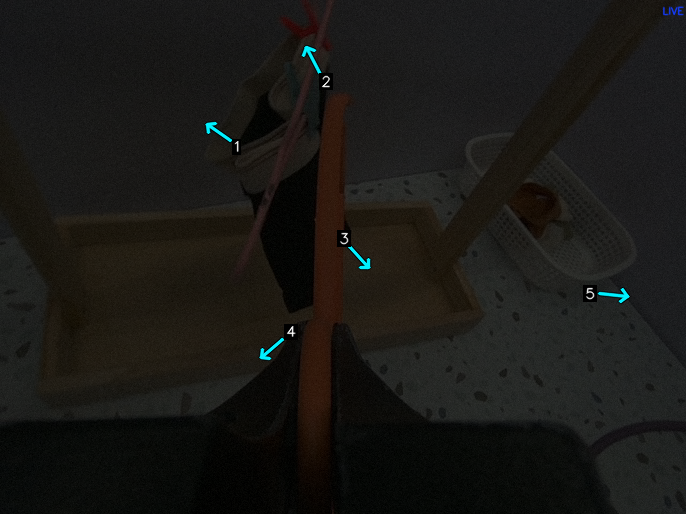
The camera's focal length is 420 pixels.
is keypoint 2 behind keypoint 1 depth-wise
no
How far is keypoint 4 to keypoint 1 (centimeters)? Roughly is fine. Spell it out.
thirty-one centimetres
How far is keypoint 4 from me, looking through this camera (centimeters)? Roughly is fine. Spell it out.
fifty-one centimetres
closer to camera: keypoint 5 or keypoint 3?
keypoint 3
